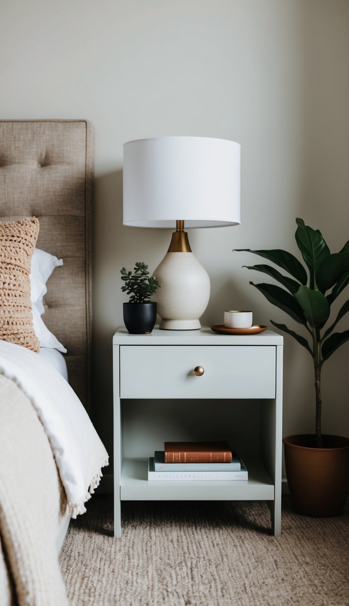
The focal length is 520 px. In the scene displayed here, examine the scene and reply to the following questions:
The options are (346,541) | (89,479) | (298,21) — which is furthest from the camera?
(298,21)

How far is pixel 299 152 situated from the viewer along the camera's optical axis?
199cm

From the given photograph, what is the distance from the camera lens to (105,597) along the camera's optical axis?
130cm

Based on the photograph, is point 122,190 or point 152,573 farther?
point 122,190

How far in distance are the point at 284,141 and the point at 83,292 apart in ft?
3.13

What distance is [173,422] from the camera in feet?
6.59

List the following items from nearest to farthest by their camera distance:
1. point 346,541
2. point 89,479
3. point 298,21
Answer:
point 89,479, point 346,541, point 298,21

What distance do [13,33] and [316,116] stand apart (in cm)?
119

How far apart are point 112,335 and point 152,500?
0.63 metres

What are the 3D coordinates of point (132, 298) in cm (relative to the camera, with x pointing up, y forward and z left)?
(2, 174, 14)

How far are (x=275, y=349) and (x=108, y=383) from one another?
28.3 inches

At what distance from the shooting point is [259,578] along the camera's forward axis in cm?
139

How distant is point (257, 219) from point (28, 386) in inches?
46.5

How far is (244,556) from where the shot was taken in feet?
4.95

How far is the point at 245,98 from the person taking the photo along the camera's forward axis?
197cm

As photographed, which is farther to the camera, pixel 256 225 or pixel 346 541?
pixel 256 225

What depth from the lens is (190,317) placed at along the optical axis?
5.79ft

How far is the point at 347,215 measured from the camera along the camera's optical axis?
6.56 ft

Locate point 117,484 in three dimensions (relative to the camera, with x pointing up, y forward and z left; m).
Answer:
(-0.57, 1.63, 0.18)

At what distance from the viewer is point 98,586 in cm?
135

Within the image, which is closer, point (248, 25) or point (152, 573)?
point (152, 573)

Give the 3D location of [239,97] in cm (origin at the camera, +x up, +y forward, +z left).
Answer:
(78, 197, -25)

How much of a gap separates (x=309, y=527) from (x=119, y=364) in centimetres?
83
